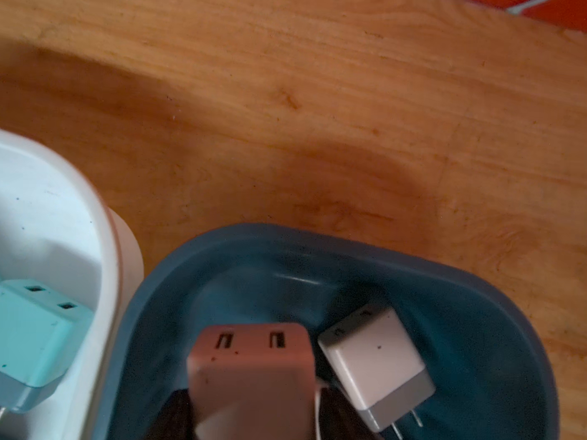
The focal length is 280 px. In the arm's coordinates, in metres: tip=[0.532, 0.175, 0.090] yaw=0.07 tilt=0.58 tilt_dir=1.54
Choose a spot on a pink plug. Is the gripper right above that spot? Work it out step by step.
Pink plug: at (249, 372)
Going straight down, the gripper lands at: (256, 404)
Error right in the picture: about -0.003 m
Error up in the picture: about 0.015 m
Picture right, in the arm's axes = (cos(yaw), sin(yaw)) = (cos(0.07), sin(0.07)) = (0.998, 0.070)
Picture up, in the arm's axes = (-sin(yaw), cos(yaw)) = (-0.070, 0.998)
Move = error right * picture right + error up * picture up = -0.003 * (0.998, 0.070) + 0.015 * (-0.070, 0.998) = (-0.004, 0.015) m
Goal = tip + move = (0.532, 0.175) + (-0.004, 0.015) = (0.528, 0.190) m
Length of the move = sqrt((-0.004)^2 + 0.015^2) = 0.016 m
Lined up (within 0.02 m)? 0.016 < 0.02, so yes
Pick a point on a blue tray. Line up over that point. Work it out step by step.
Blue tray: at (470, 303)
Going straight down, the gripper lands at: (256, 404)
Error right in the picture: about 0.087 m
Error up in the picture: about 0.031 m
Picture right, in the arm's axes = (cos(yaw), sin(yaw)) = (cos(0.07), sin(0.07)) = (0.998, 0.070)
Picture up, in the arm's axes = (-sin(yaw), cos(yaw)) = (-0.070, 0.998)
Move = error right * picture right + error up * picture up = 0.087 * (0.998, 0.070) + 0.031 * (-0.070, 0.998) = (0.085, 0.037) m
Goal = tip + move = (0.532, 0.175) + (0.085, 0.037) = (0.617, 0.212) m
Length of the move = sqrt(0.085^2 + 0.037^2) = 0.093 m
Lined up already (within 0.02 m)? 0.093 >= 0.02, so no
